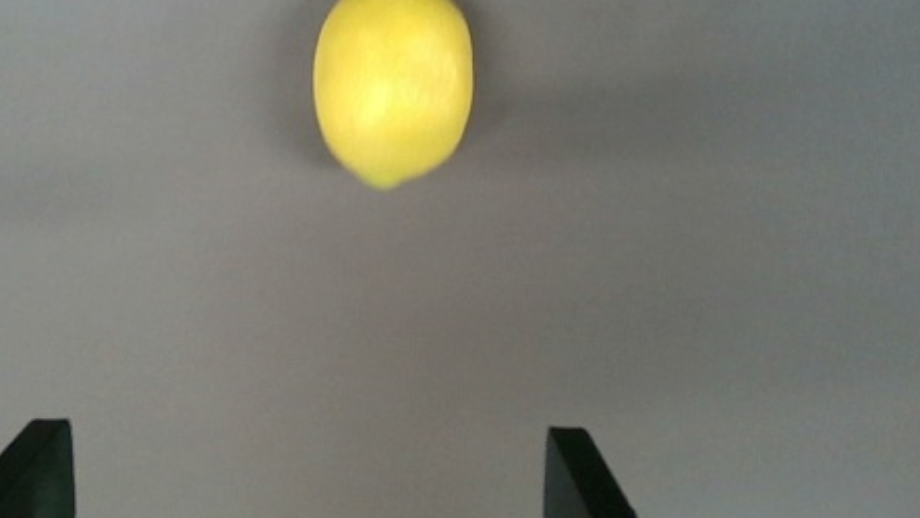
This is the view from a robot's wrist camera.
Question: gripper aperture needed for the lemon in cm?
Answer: 7.3 cm or so.

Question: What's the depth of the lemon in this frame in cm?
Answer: Depth: 30.2 cm.

